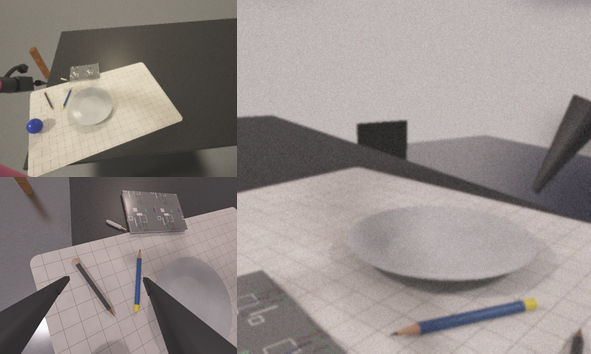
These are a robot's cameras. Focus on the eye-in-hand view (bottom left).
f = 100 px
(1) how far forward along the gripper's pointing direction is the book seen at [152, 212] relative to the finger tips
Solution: Estimated 23.0cm.
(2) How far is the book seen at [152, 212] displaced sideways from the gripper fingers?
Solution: About 10.5cm to the right, I think.
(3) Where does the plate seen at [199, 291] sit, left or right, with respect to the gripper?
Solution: Right, I think.
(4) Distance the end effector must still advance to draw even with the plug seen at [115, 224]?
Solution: 18.2cm.
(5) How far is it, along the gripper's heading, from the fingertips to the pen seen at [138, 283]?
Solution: 10.1cm forward.
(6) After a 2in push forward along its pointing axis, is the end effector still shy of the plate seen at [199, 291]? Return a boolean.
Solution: True
